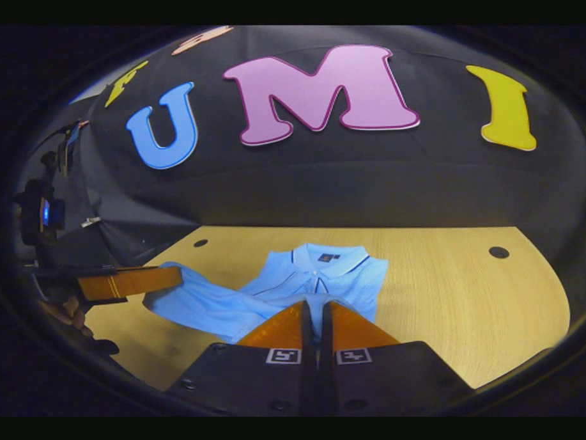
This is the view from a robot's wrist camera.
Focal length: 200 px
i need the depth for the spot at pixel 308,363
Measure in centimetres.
~5.9 centimetres.
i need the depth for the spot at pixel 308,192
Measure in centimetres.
~49.3 centimetres.
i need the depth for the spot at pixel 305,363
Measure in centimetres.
~5.8 centimetres.
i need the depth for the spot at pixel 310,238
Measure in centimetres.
~55.1 centimetres.
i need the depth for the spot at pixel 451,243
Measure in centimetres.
~36.1 centimetres.
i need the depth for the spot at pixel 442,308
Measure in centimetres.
~21.7 centimetres.
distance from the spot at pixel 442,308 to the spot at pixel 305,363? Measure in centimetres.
~31.4 centimetres.
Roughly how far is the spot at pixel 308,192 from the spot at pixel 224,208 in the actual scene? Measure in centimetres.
~31.0 centimetres.
